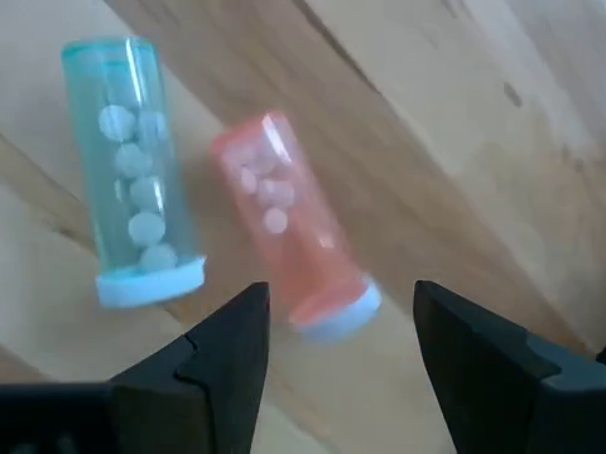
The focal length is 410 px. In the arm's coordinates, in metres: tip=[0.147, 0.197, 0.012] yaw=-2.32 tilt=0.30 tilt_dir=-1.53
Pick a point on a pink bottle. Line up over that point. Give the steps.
Pink bottle: pixel (322, 285)
Going straight down, the gripper lands at: (331, 278)
Offset right in the picture ≈ -0.003 m
Offset up in the picture ≈ -0.001 m
Picture right, in the arm's axes = (cos(yaw), sin(yaw)) = (cos(-2.32), sin(-2.32)) = (-0.681, -0.732)
Picture up, in the arm's axes = (-sin(yaw), cos(yaw)) = (0.732, -0.681)
Move = offset right × picture right + offset up × picture up = -0.003 × (-0.681, -0.732) + (-0.001) × (0.732, -0.681) = (0.001, 0.003) m
Target = tip + move = (0.147, 0.197) + (0.001, 0.003) = (0.148, 0.200) m
Distance to move = √(0.001² + 0.003²) = 0.003 m
Already lined up (within 0.02 m)? 0.003 < 0.02, so yes
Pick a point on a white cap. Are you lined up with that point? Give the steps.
White cap: pixel (129, 289)
Going straight down, the gripper lands at: (331, 278)
Offset right in the picture ≈ -0.056 m
Offset up in the picture ≈ 0.006 m (measured parallel to the ground, though from here the point appears below the landing spot)
Picture right, in the arm's axes = (cos(yaw), sin(yaw)) = (cos(-2.32), sin(-2.32)) = (-0.681, -0.732)
Picture up, in the arm's axes = (-sin(yaw), cos(yaw)) = (0.732, -0.681)
Move = offset right × picture right + offset up × picture up = -0.056 × (-0.681, -0.732) + 0.006 × (0.732, -0.681) = (0.043, 0.037) m
Target = tip + move = (0.147, 0.197) + (0.043, 0.037) = (0.190, 0.234) m
Distance to move = √(0.043² + 0.037²) = 0.057 m
Lined up (within 0.02 m)? 0.057 ≥ 0.02, so no
